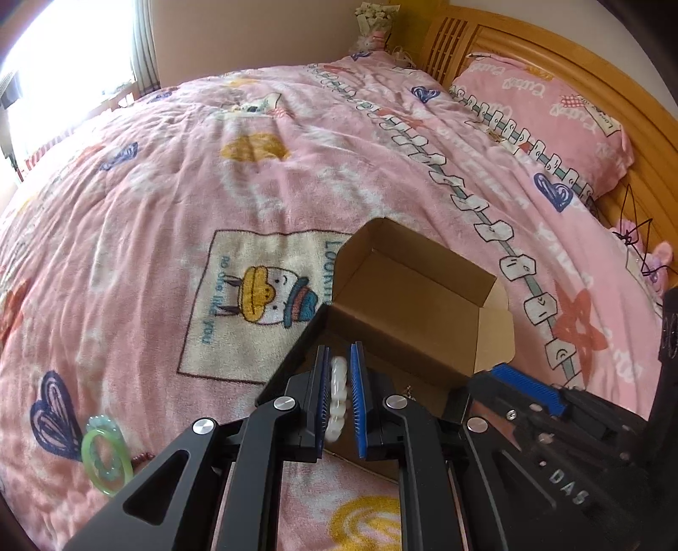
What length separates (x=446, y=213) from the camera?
337 mm

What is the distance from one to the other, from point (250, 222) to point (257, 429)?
0.937 feet

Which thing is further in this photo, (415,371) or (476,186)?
(476,186)

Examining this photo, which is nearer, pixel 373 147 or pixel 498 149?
pixel 373 147

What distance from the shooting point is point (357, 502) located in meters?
0.161

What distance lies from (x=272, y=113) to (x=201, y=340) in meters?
0.544

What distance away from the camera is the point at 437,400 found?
217 millimetres

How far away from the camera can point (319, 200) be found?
1.082 ft

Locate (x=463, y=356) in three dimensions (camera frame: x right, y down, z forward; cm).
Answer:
(11.3, 5.7, 20.9)

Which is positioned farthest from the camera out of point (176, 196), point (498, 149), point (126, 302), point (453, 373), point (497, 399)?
point (498, 149)

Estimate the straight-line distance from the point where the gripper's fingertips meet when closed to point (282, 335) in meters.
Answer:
0.117

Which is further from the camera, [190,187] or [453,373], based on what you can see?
[190,187]

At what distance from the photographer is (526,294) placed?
0.279 meters

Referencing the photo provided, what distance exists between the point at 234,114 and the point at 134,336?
0.560 meters

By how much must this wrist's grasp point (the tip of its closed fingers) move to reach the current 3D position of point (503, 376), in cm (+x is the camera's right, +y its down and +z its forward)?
(10.8, 2.0, 0.7)

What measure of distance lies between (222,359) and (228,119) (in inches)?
21.75

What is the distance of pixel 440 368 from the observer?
0.202m

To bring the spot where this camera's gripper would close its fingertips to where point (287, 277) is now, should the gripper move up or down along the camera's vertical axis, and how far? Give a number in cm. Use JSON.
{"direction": "up", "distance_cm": 4.9}

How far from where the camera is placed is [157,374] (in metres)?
0.191

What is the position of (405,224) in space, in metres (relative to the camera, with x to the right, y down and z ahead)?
(0.086, -0.085, 0.316)

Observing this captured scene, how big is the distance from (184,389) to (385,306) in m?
0.196

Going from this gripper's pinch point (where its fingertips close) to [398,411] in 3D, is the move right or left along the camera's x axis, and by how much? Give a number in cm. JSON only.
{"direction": "right", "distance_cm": 1.9}

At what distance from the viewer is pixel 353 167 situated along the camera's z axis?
1.222ft

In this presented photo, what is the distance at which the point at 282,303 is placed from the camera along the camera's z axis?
254 millimetres

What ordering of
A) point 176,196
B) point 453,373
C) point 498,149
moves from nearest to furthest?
point 453,373, point 176,196, point 498,149

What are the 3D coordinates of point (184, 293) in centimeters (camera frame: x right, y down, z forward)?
(-16.0, 0.1, 23.9)

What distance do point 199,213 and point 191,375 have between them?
21.4 centimetres
